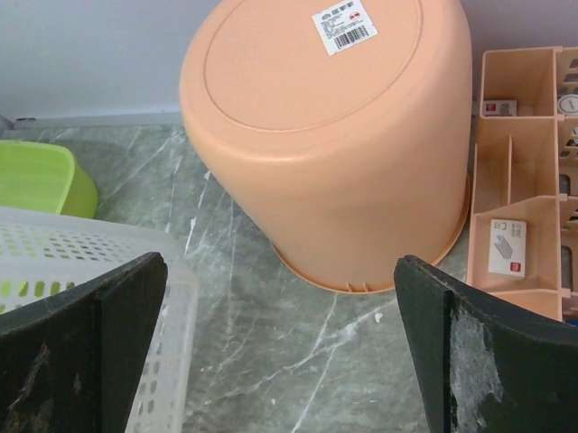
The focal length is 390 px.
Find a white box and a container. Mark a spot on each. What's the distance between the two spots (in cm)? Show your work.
White box: at (508, 230), depth ≈ 36.5 cm
Container: at (328, 119), depth ≈ 22.7 cm
Difference in the image plane ≈ 19.5 cm
Depth difference = 36.5 - 22.7 = 13.8 cm
Straight-line distance = sqrt(difference in the image plane^2 + depth difference^2) = sqrt(19.5^2 + 13.8^2) = 23.9 cm
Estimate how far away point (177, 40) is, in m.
0.493
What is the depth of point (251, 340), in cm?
44.4
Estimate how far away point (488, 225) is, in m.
0.376
